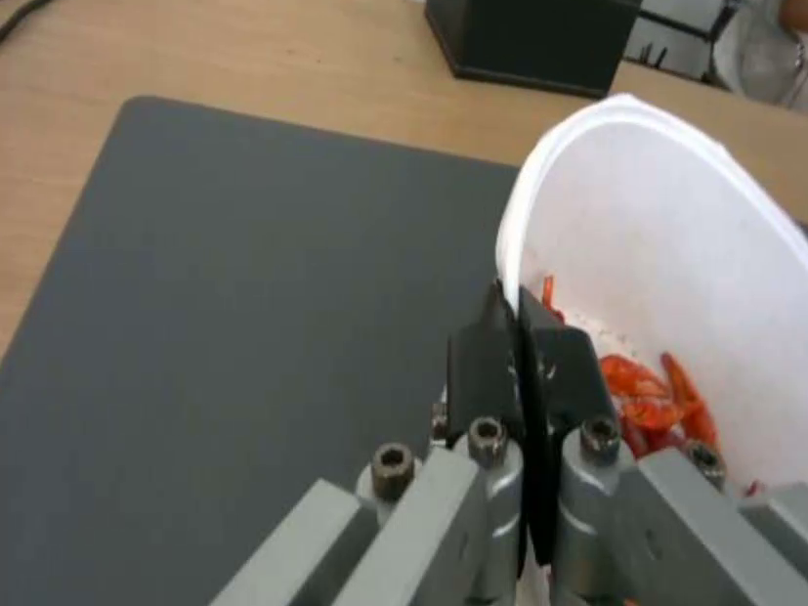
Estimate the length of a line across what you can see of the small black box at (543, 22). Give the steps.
Physical size ≈ 22.9 cm
Edge pixels: (426, 5), (627, 35)
Size in pixels = √((627 − 426)² + (35 − 5)²) = 203 px
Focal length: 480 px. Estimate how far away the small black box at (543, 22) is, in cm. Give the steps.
Distance from the camera = focal length × physical size / size in pixels = 480 × 22.9 / 203 = 54.1 cm
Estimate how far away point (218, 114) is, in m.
0.36
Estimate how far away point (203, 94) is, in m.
0.37
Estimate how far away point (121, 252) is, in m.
0.27
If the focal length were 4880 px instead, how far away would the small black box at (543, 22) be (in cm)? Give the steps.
Distance from the camera = focal length × physical size / size in pixels = 4880 × 22.9 / 203 = 550.5 cm
